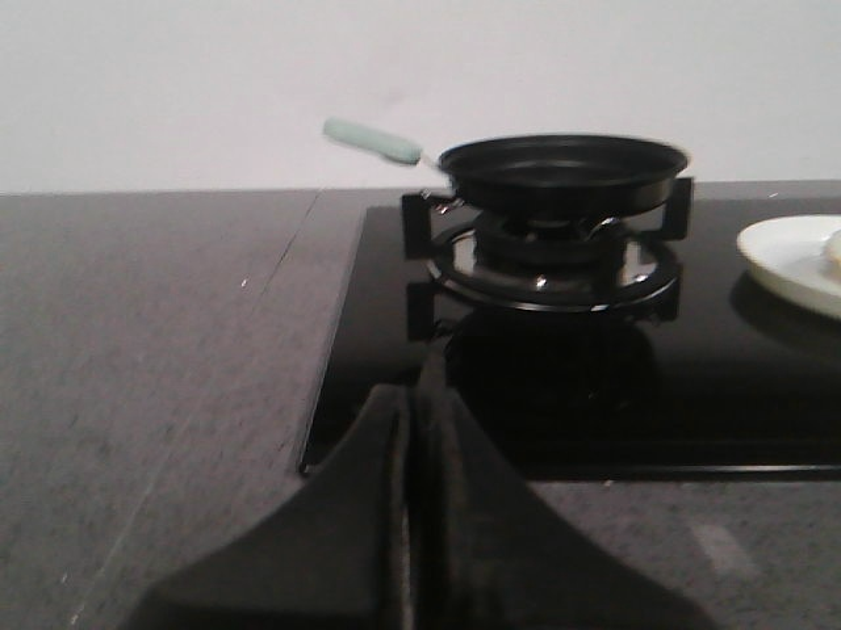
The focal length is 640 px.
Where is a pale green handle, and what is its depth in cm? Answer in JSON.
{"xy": [346, 131], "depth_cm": 40.3}
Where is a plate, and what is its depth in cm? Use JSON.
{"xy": [781, 248], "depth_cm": 47.0}
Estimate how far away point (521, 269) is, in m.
0.431
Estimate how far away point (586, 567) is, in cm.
6.4
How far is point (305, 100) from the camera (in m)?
0.700
